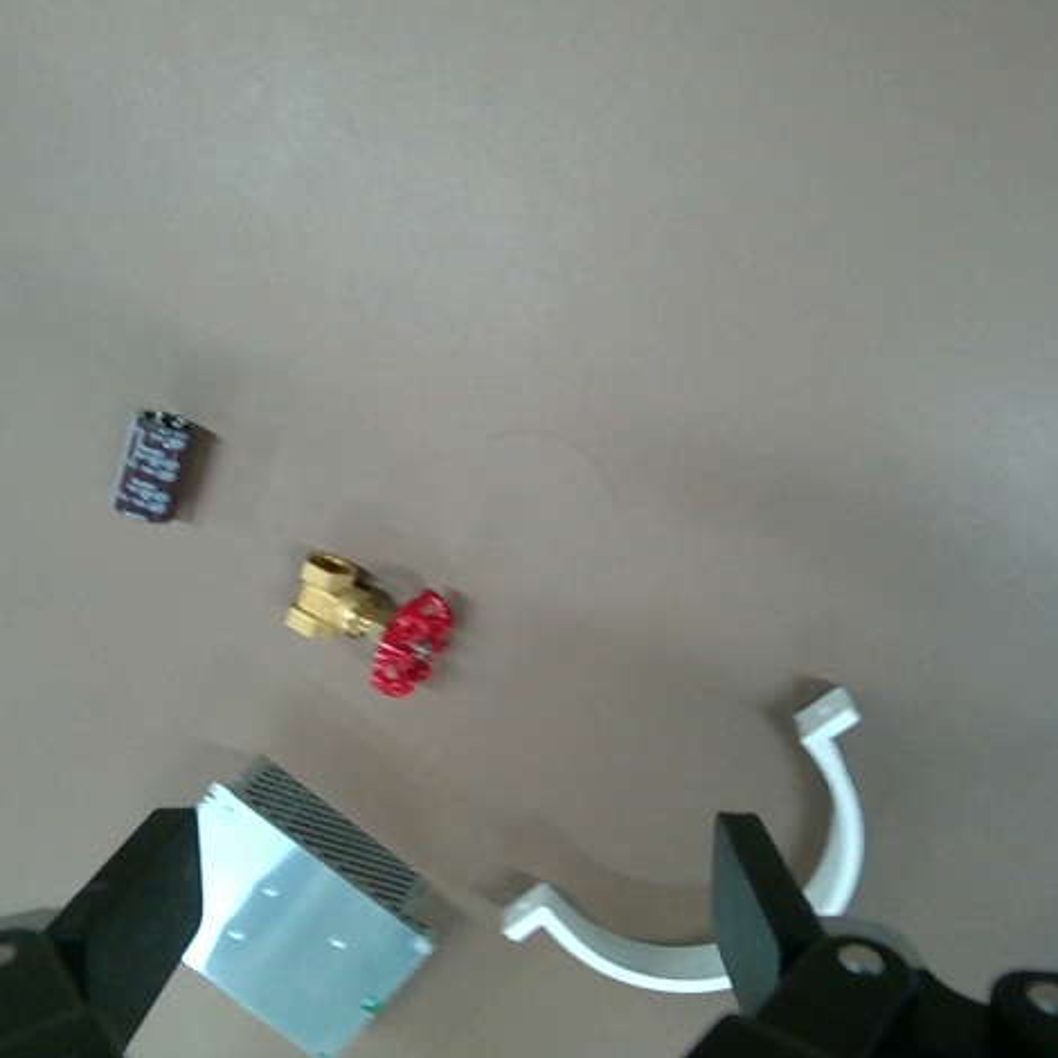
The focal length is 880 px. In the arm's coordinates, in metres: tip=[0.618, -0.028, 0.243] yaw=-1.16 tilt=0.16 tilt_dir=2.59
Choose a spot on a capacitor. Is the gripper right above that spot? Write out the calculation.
Capacitor: pixel (160, 440)
Spot straight below the gripper: (558, 568)
Error right in the image: about -0.177 m
Error up in the image: about 0.063 m
Image right, in the arm's axes = (cos(yaw), sin(yaw)) = (cos(-1.16), sin(-1.16)) = (0.399, -0.917)
Image up, in the arm's axes = (-sin(yaw), cos(yaw)) = (0.917, 0.399)
Move = error right * image right + error up * image up = -0.177 * (0.399, -0.917) + 0.063 * (0.917, 0.399) = (-0.013, 0.187) m
Target = tip + move = (0.618, -0.028) + (-0.013, 0.187) = (0.605, 0.159) m
Distance to move = sqrt((-0.013)^2 + 0.187^2) = 0.187 m
Lined up (within 0.02 m)? 0.187 >= 0.02, so no
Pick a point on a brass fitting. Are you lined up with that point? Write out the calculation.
Brass fitting: pixel (336, 604)
Spot straight below the gripper: (558, 568)
Error right in the image: about -0.100 m
Error up in the image: about -0.013 m
Image right, in the arm's axes = (cos(yaw), sin(yaw)) = (cos(-1.16), sin(-1.16)) = (0.399, -0.917)
Image up, in the arm's axes = (-sin(yaw), cos(yaw)) = (0.917, 0.399)
Move = error right * image right + error up * image up = -0.100 * (0.399, -0.917) + (-0.013) * (0.917, 0.399) = (-0.052, 0.087) m
Target = tip + move = (0.618, -0.028) + (-0.052, 0.087) = (0.566, 0.059) m
Distance to move = sqrt((-0.052)^2 + 0.087^2) = 0.101 m
Lined up (within 0.02 m)? 0.101 >= 0.02, so no
